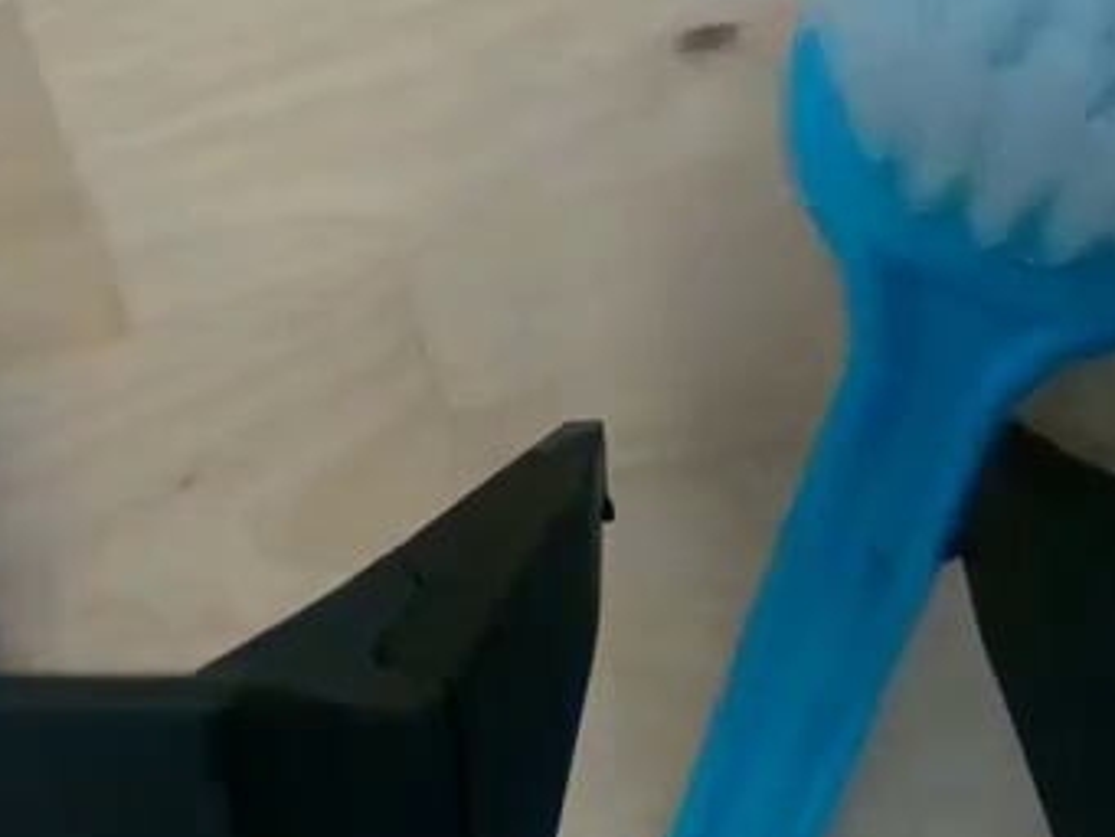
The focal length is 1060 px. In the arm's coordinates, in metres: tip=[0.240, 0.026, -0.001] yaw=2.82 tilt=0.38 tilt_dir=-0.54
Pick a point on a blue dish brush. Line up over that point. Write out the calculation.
Blue dish brush: at (861, 505)
Going straight down, the gripper lands at: (800, 419)
Error right in the picture ≈ 0.010 m
Error up in the picture ≈ 0.000 m
Picture right, in the arm's axes = (cos(yaw), sin(yaw)) = (cos(2.82), sin(2.82)) = (-0.949, 0.316)
Picture up, in the arm's axes = (-sin(yaw), cos(yaw)) = (-0.316, -0.949)
Move = error right * picture right + error up * picture up = 0.010 * (-0.949, 0.316) + 0.000 * (-0.316, -0.949) = (-0.009, 0.003) m
New position = tip + move = (0.240, 0.026) + (-0.009, 0.003) = (0.231, 0.029) m
Length of the move = sqrt((-0.009)^2 + 0.003^2) = 0.009 m
Lined up already (within 0.02 m)? 0.009 < 0.02, so yes
